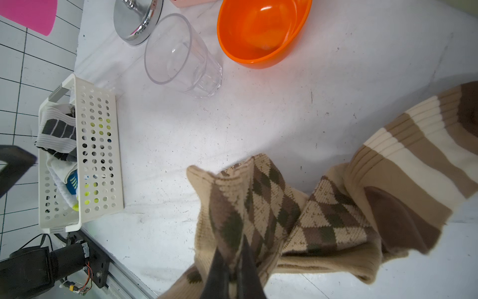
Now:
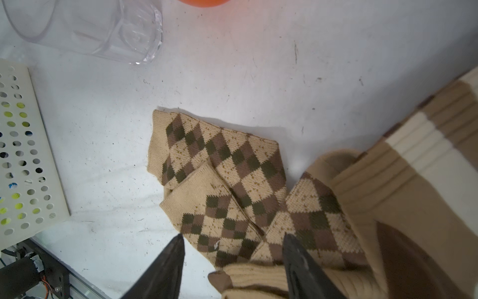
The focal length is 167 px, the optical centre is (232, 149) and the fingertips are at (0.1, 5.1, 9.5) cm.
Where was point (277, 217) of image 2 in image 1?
[309, 204]
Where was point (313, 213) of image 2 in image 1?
[333, 205]
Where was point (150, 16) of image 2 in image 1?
[216, 69]
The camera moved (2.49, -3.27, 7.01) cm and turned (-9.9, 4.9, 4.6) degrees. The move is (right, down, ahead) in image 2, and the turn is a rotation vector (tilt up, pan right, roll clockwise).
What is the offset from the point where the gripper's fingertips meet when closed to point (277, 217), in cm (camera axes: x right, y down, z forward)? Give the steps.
Same point in image 1: (309, 204)
Lens distortion: small
With the camera's turn undone = (309, 204) rotated by (9.9, -4.9, -4.6) degrees = (293, 167)
Disparity in y = 167 − 217 = -50 px
Pixels from centre = 167 − 149 = 18 px
Depth = (focal length × move down − pixels from centre × move ahead) ÷ disparity = (167 × (-3.27) − 18 × 7.01) ÷ (-50) = (-546.09 − 126.18) ÷ (-50) = -672.27 ÷ (-50) = 13.4 cm
Right of the camera ≈ 3.7 cm
Down from the camera ≈ 5.1 cm
Offset = (right, down, depth) − fingertips = (3.7, 5.1, 13.4) − (0.1, 5.1, 9.5) = (3.6, 0.0, 3.9) cm
Is that point where the fingertips would close? no
